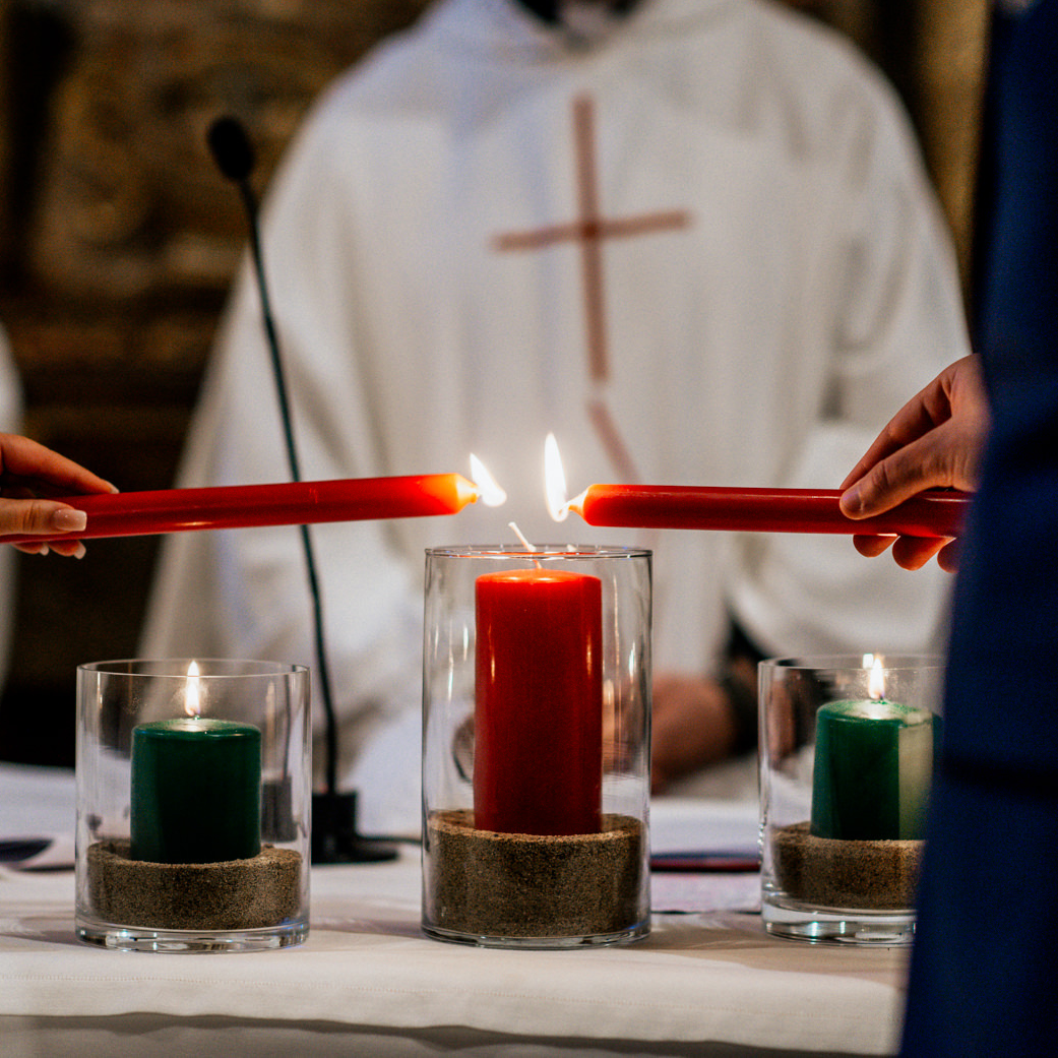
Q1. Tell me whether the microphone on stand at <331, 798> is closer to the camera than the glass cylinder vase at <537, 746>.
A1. no

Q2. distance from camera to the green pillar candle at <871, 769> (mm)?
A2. It's about 1173 mm away.

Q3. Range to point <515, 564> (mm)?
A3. About 1143 mm from the camera.

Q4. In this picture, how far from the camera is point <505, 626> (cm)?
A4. It's about 112.2 cm away.

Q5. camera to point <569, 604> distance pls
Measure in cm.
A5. It's 112.1 cm away.

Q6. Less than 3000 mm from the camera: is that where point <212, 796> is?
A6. yes

